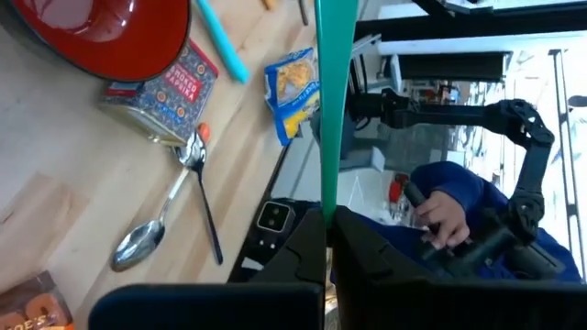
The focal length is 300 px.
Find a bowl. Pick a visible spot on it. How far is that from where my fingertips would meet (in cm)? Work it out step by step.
Where the fingertips would meet: pixel (323, 219), depth: about 11.0 cm
Bowl: pixel (102, 38), depth: about 19.1 cm
Forward = object depth - fingertip depth = 19.1 - 11.0 = 8.1 cm
Right of the fingertips: about -13.6 cm
Down from the fingertips: about -10.3 cm
Straight-line distance = sqrt(forward^2 + right^2 + down^2) = sqrt(8.1^2 + (-13.6)^2 + (-10.3)^2) = 18.9 cm
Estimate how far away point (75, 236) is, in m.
0.226
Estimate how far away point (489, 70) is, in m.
3.578
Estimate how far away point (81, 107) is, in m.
0.218
